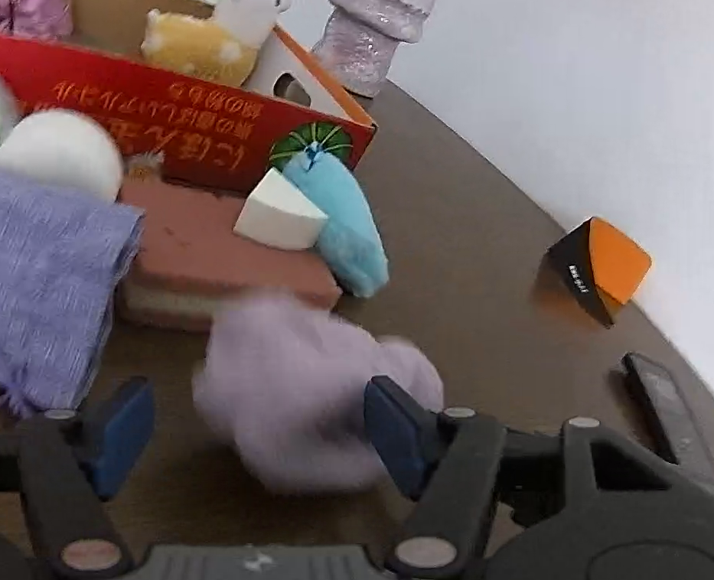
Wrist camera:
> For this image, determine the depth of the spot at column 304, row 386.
150 mm
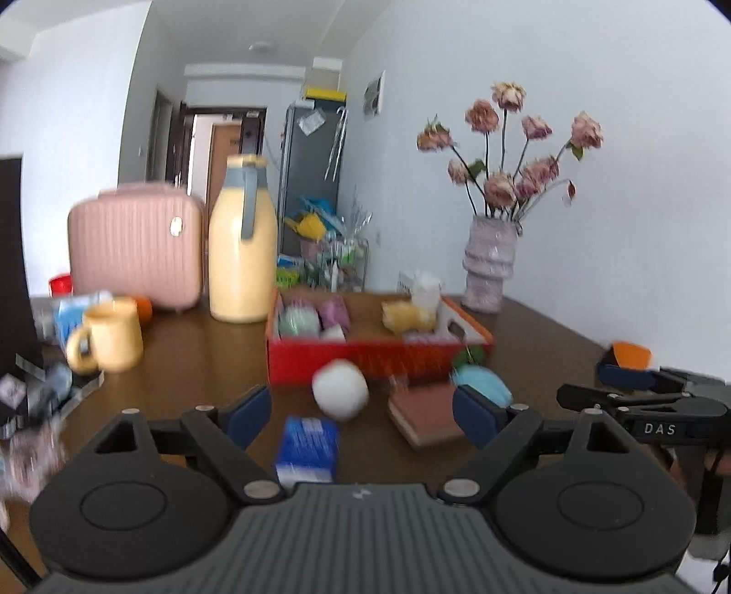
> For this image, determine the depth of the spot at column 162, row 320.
590 mm
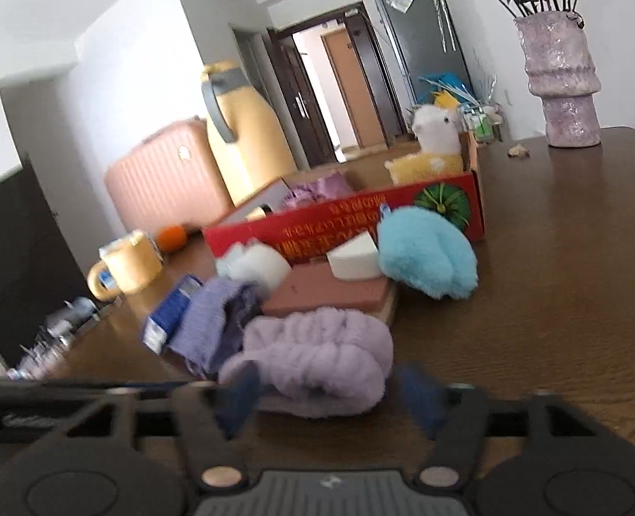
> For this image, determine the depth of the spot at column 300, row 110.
4298 mm
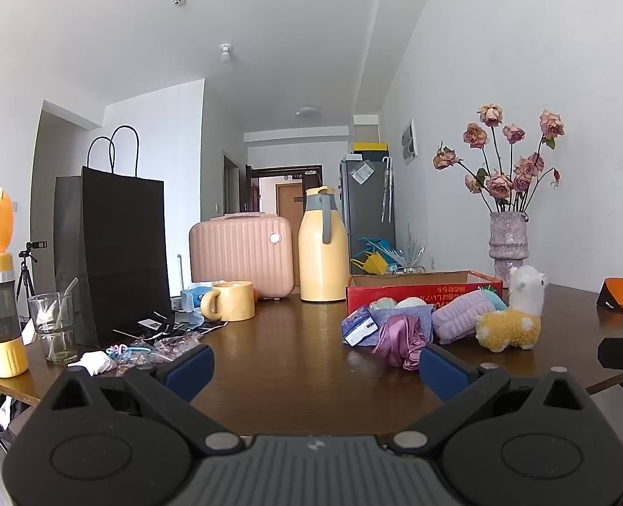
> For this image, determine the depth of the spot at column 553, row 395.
68 mm
